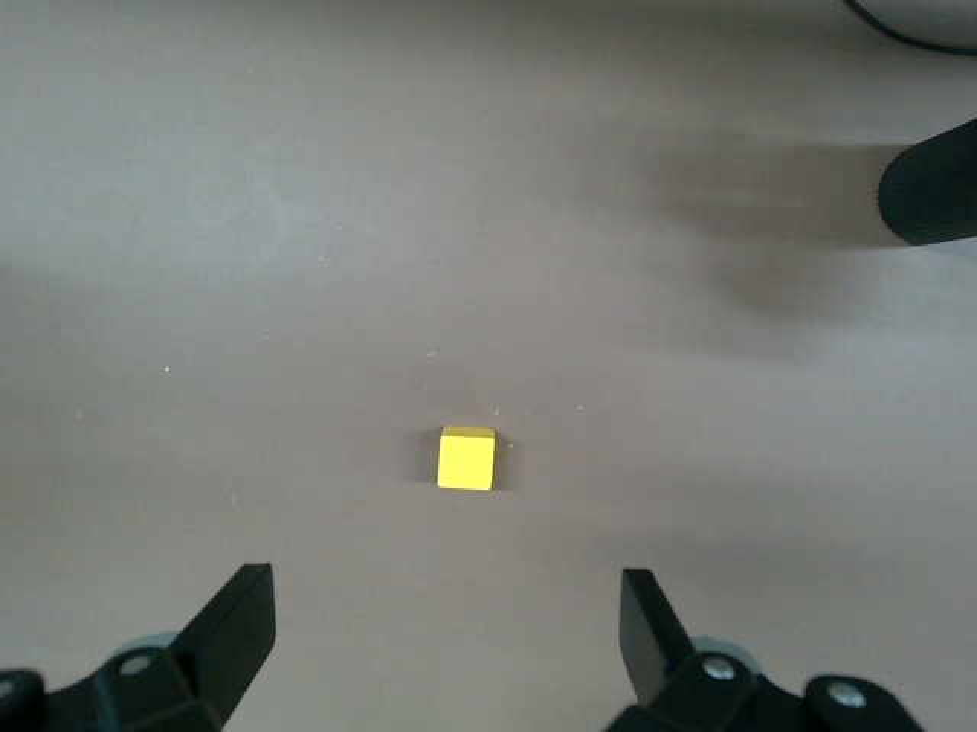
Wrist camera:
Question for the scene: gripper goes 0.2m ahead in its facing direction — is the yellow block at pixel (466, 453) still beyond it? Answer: Yes.
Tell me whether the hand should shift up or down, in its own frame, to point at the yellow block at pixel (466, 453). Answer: Down.
